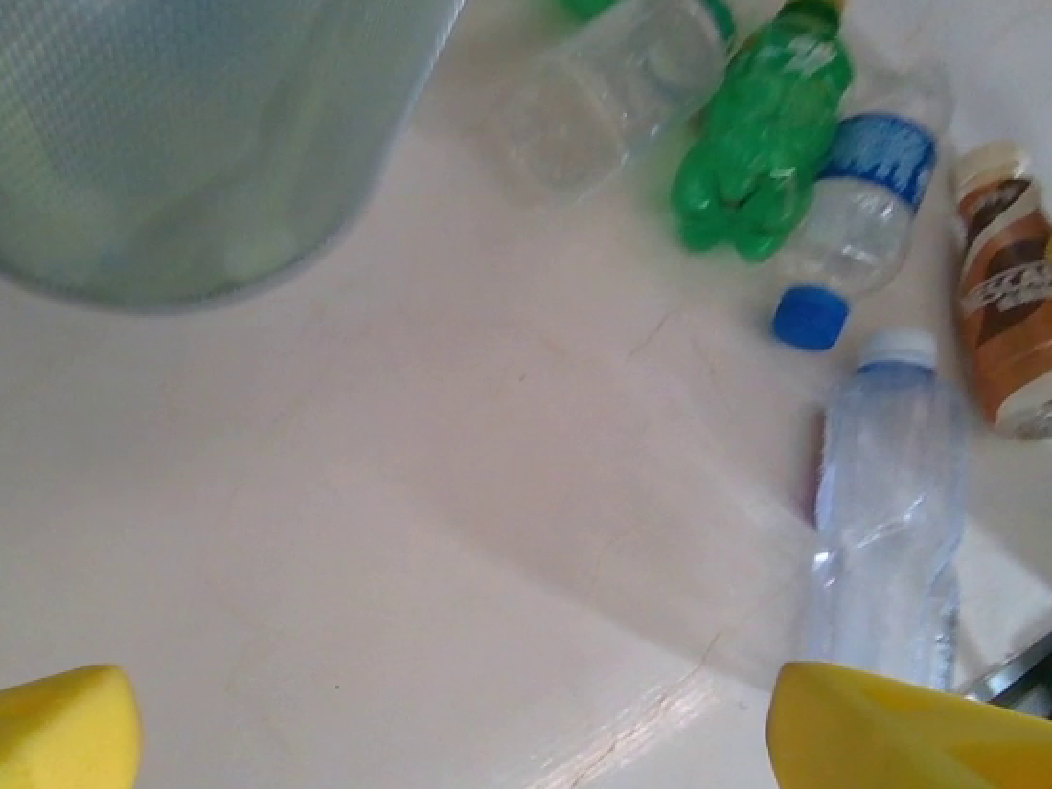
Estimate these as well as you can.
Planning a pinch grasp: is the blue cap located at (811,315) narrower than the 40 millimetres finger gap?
Yes.
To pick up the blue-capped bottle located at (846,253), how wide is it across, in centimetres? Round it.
Approximately 5 centimetres.
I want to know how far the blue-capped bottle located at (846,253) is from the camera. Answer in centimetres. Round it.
That's 34 centimetres.
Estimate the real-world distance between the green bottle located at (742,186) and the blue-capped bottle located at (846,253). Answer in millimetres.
Estimated: 61 millimetres.
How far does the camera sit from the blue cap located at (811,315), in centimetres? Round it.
Approximately 34 centimetres.
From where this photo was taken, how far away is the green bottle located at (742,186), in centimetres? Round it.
It's about 33 centimetres away.
